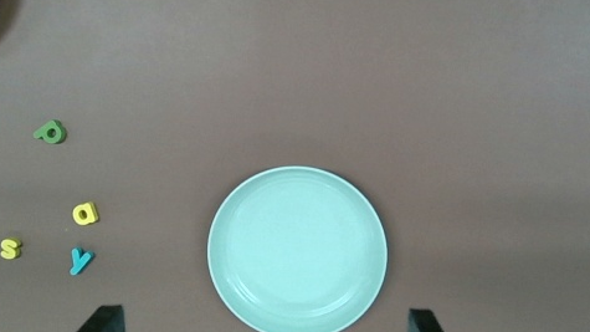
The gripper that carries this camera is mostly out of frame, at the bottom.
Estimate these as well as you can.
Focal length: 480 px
The arm's lateral step to align the jaws with the green plate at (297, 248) is 0.9cm to the right.
The approach-axis offset between the TCP and the green plate is 37.6cm.
